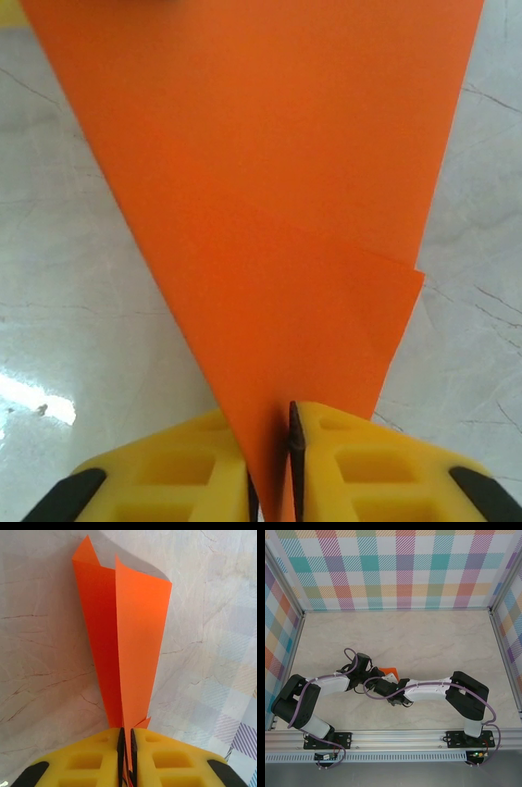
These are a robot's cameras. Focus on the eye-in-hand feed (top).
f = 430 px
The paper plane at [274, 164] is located 0.057 m from the end effector's fingertips.
